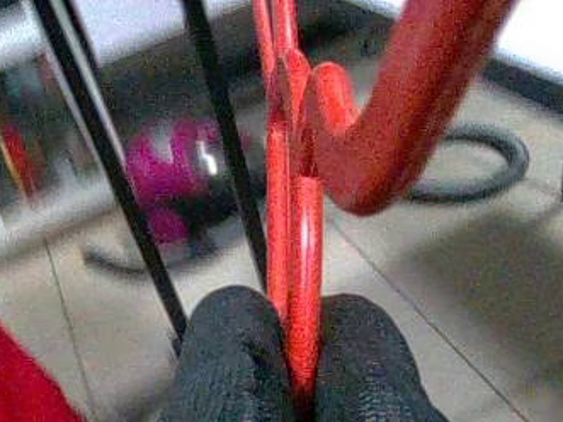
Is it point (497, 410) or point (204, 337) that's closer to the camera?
point (204, 337)

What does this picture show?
Two dark gripper fingertips are at a bent red tubular object, with a blurry tiled floor, black poles, a magenta and black object and a grey hose behind.

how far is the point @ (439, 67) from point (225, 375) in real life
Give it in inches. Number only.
1.4

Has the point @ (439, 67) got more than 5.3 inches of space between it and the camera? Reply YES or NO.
NO

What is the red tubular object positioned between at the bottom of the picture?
It is between the two dark, rounded gripper fingertips.

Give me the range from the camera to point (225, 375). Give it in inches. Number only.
2.7

